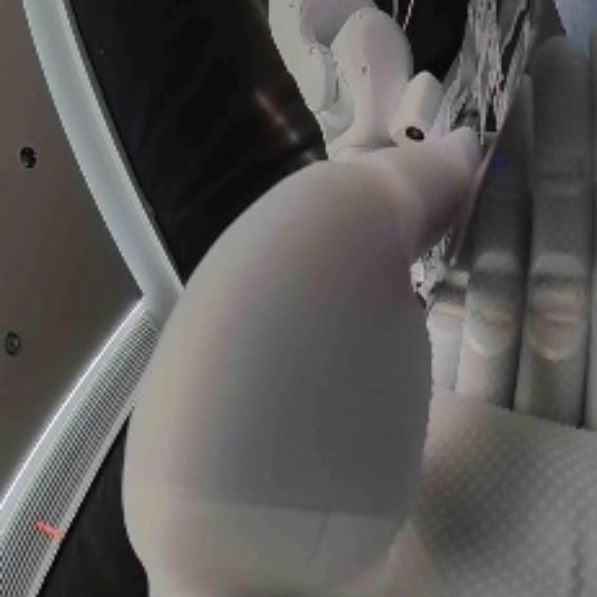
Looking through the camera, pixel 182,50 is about 1.25 meters away.
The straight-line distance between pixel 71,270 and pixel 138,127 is 0.55 meters.
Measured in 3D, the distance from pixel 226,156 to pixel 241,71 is 0.29 meters.
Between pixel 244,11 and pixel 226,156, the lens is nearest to pixel 244,11.
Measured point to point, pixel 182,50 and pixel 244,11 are 0.28 meters apart.
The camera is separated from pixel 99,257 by 1.42 meters.
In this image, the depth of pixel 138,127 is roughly 1.40 meters.
